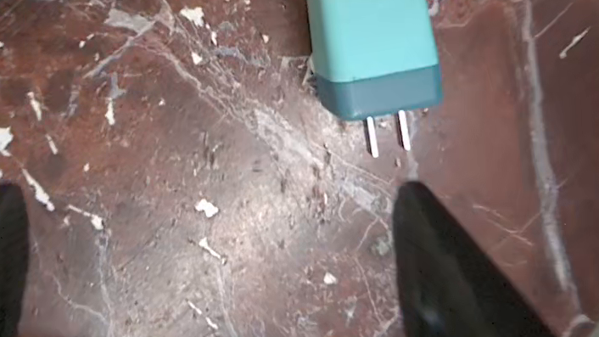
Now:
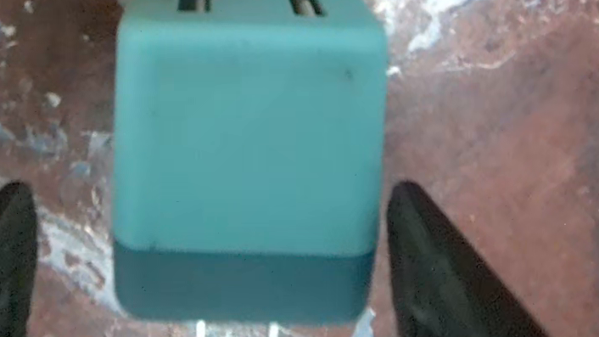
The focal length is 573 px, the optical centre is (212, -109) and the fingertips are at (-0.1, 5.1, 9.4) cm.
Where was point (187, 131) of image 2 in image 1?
[358, 19]
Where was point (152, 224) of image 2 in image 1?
[353, 67]
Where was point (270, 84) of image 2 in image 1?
[398, 0]
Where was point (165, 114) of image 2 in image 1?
[353, 18]
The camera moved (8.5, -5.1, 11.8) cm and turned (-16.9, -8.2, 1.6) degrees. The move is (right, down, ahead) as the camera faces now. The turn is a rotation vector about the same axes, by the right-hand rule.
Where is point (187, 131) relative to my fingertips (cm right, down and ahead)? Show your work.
In image 1: (358, 19)
Lens distortion: small
Corrected for the turn = (358, 19) rotated by (16.9, 8.2, -1.6) degrees = (447, -156)
Disparity in y = -156 - 131 = -287 px
Pixels from centre = -156 - (-109) = -47 px
Depth = (focal length * move down - pixels from centre * move ahead) / disparity = (573 * (-5.1) - (-47) * 11.8) / (-287) = (-2922.3 - (-554.6)) / (-287) = -2367.7 / (-287) = 8.2 cm
Right of the camera ~ -0.4 cm
Down from the camera ~ 3.2 cm
Offset = (right, down, depth) - fingertips = (-0.4, 3.2, 8.2) - (-0.1, 5.1, 9.4) = (-0.3, -1.9, -1.2) cm
Would closing now pinch that exact spot? no
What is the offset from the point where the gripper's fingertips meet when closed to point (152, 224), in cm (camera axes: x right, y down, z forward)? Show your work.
In image 1: (353, 67)
Lens distortion: small
Corrected for the turn = (353, 67) rotated by (16.9, 8.2, -1.6) degrees = (438, -109)
Disparity in y = -109 - 224 = -333 px
Pixels from centre = -109 - (-109) = 0 px
Depth = (focal length * move down - pixels from centre * move ahead) / disparity = (573 * (-5.1) - 0 * 11.8) / (-333) = (-2922.3 - 0) / (-333) = -2922.3 / (-333) = 8.8 cm
Right of the camera ~ -0.9 cm
Down from the camera ~ 4.8 cm
Offset = (right, down, depth) - fingertips = (-0.9, 4.8, 8.8) - (-0.1, 5.1, 9.4) = (-0.8, -0.3, -0.6) cm
Would closing now pinch that exact spot? yes
